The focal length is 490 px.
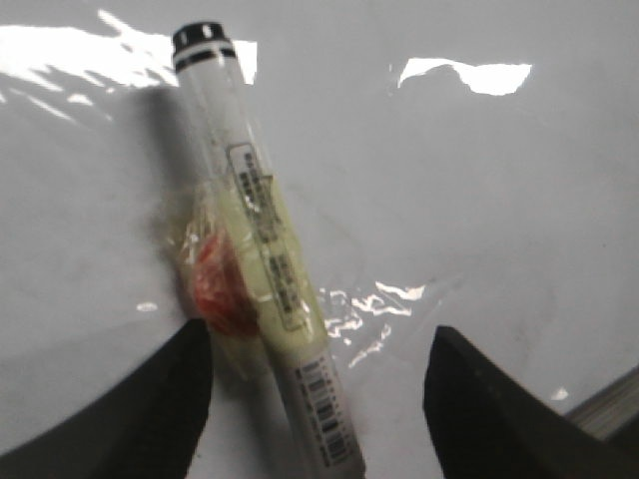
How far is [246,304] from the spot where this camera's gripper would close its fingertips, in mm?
22

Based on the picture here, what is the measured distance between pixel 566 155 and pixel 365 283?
14.1cm

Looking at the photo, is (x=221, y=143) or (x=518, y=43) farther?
(x=518, y=43)

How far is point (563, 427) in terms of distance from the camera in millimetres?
76

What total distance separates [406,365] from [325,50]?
110 mm

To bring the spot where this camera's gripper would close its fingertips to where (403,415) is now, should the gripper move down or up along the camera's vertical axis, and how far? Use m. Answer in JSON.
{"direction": "down", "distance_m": 0.032}

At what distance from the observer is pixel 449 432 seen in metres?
0.099

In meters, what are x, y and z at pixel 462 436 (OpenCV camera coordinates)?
(0.026, 0.040, 0.092)

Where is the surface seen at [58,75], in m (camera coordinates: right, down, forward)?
(-0.064, -0.035, 0.122)

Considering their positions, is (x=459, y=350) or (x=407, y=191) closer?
(x=459, y=350)

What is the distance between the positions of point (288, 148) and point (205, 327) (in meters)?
0.065

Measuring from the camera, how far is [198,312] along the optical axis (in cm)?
13.1

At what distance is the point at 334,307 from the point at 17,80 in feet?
0.342

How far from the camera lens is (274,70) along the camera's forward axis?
0.154 metres

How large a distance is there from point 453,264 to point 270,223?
0.095 meters

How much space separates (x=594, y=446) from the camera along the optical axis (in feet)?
0.231

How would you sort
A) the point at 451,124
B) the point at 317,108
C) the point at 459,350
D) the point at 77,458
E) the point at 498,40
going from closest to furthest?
the point at 77,458
the point at 459,350
the point at 317,108
the point at 451,124
the point at 498,40

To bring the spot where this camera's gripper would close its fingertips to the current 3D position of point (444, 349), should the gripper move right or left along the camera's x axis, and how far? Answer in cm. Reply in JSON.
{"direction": "right", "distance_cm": 2.6}

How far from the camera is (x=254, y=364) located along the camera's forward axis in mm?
133

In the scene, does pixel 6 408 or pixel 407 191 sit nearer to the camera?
pixel 6 408

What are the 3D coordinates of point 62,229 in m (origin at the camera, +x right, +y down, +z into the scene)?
(-0.062, 0.002, 0.119)

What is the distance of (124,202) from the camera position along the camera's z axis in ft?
0.416

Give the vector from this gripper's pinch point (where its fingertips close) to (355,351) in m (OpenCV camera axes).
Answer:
(0.012, 0.009, 0.040)

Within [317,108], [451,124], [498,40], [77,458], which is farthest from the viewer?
[498,40]

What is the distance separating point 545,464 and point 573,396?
0.584 ft

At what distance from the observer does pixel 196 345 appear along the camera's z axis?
0.327ft

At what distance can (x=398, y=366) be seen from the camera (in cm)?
16.5
